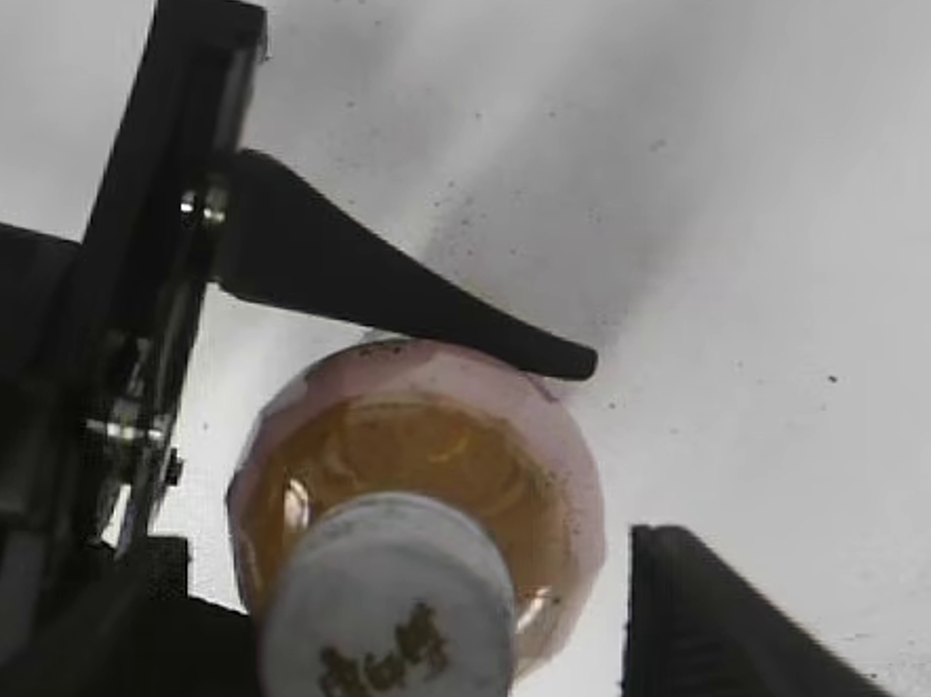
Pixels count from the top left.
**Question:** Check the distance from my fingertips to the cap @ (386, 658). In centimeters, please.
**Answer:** about 1 centimeter

